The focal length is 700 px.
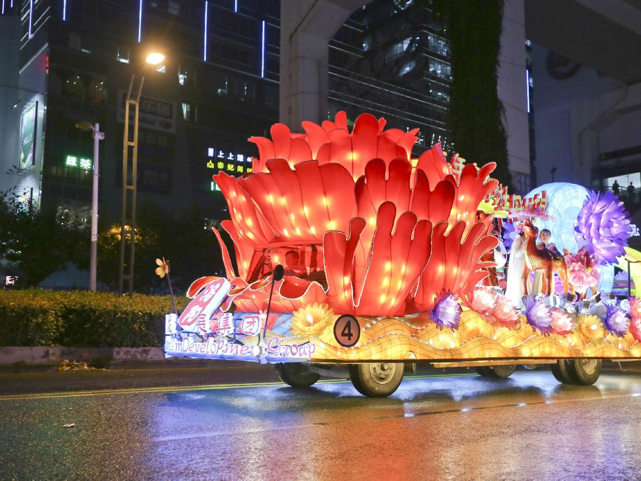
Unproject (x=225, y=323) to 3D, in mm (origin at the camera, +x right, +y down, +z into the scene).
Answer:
(-1169, 1016, 8572)

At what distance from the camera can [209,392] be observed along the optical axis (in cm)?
976

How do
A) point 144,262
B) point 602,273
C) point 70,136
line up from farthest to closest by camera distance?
point 70,136 → point 144,262 → point 602,273

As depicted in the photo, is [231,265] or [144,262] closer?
[231,265]

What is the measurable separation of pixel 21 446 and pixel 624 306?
1056 cm

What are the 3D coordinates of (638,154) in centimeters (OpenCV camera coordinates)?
(1885, -510, 4165)

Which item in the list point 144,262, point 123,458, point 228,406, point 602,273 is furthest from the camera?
point 144,262

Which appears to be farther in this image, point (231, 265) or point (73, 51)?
point (73, 51)

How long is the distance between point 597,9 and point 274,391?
72.2 feet

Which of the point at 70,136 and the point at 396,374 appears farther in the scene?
the point at 70,136

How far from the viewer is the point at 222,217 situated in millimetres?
63327

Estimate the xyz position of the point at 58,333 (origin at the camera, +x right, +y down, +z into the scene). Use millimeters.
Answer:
(-5606, 1997, 14866)

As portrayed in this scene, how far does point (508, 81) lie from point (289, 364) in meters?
14.9

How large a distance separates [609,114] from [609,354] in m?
31.0

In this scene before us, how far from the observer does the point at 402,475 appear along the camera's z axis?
507 cm

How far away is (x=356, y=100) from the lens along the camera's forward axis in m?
32.5

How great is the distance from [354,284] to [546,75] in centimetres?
4116

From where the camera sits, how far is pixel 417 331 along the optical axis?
921cm

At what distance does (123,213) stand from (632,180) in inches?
1338

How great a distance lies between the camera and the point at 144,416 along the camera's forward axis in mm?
7348

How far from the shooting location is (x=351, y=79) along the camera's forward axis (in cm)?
3455

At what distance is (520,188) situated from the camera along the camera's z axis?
22021 millimetres

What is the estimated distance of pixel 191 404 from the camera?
27.4 ft
